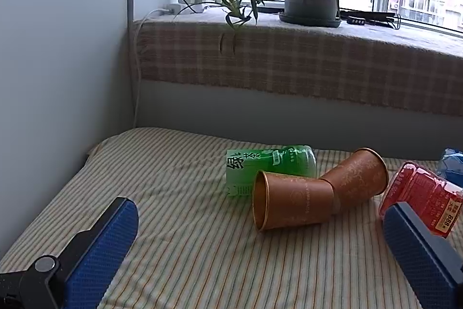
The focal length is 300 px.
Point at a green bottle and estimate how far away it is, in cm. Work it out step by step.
Position in the image: (293, 160)
Edge pixels: (226, 173), (316, 168)
Size in pixels = √((316 - 226)² + (173 - 168)²) = 90 px
Physical size ≈ 11.4 cm
Distance = focal length · physical size / size in pixels = 300 · 11.4 / 90 = 38.0 cm
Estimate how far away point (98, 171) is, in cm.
41.2
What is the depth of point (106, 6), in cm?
50.0
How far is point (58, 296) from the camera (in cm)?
5.5
